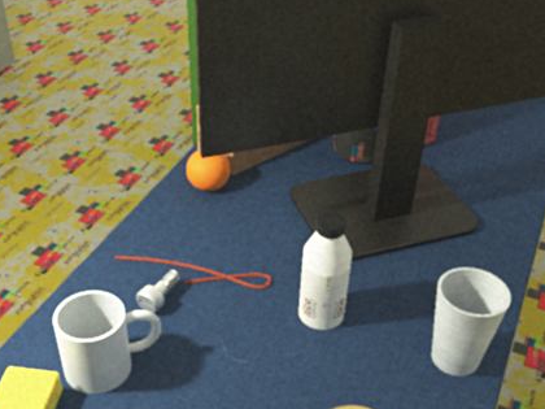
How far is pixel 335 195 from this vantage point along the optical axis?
1.046 meters

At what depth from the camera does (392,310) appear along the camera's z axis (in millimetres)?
882

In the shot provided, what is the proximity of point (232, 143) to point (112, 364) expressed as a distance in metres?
0.292

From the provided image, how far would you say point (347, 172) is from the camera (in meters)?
1.110

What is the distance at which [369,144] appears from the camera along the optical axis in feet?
3.621

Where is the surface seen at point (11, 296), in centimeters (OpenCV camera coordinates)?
(-69.6, 24.5, 194.2)

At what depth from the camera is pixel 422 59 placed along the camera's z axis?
2.859 feet

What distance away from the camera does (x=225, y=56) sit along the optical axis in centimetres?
80.7

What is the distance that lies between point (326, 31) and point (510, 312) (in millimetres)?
390

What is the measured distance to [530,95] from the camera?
39.53 inches

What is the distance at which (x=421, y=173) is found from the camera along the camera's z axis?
1096 millimetres

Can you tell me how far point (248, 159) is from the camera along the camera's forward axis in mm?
1099

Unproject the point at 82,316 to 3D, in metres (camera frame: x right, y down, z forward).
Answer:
(-0.205, 0.120, 0.789)

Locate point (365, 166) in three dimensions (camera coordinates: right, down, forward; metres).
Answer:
(0.138, -0.056, 1.123)

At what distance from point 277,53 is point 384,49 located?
0.441 feet
